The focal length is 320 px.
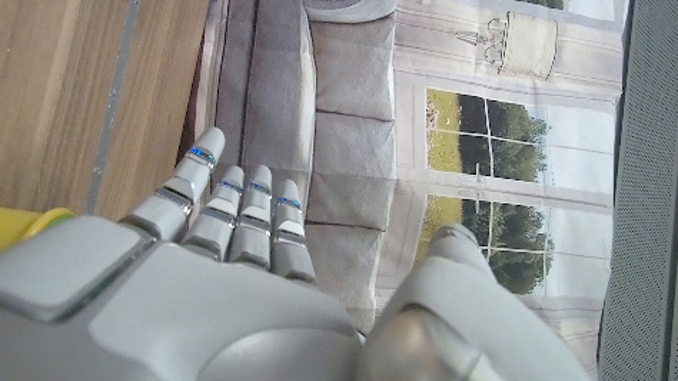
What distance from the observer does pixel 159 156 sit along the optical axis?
40.3cm

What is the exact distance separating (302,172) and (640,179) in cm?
133.7

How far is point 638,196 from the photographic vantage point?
4.084 ft

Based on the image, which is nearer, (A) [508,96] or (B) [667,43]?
(A) [508,96]

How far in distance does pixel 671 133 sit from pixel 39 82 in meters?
1.660

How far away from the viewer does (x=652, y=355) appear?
3.780 feet

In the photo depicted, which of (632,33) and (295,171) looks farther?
(632,33)

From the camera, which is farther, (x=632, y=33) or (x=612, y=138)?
(x=632, y=33)

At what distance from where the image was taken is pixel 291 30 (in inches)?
21.88

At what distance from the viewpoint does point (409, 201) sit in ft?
1.861

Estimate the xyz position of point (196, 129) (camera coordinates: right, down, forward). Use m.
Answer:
(-0.233, -0.091, 0.495)

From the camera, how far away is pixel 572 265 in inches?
25.97

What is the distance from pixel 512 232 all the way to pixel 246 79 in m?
0.535

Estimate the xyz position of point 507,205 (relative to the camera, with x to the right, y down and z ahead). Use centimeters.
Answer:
(30.0, 2.5, 61.0)

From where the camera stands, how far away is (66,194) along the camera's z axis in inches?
8.46

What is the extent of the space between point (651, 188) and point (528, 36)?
93.5 centimetres

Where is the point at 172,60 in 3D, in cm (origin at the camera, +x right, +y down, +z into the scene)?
(-21.6, -15.4, 39.0)

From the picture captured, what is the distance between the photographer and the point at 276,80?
0.536 m

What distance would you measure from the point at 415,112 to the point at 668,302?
1.156 m

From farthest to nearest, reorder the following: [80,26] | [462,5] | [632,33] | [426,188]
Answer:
[632,33] > [462,5] > [426,188] > [80,26]

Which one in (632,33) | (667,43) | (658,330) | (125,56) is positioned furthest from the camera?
(632,33)

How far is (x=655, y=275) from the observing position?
117.2cm

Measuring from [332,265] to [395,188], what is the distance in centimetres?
17.0
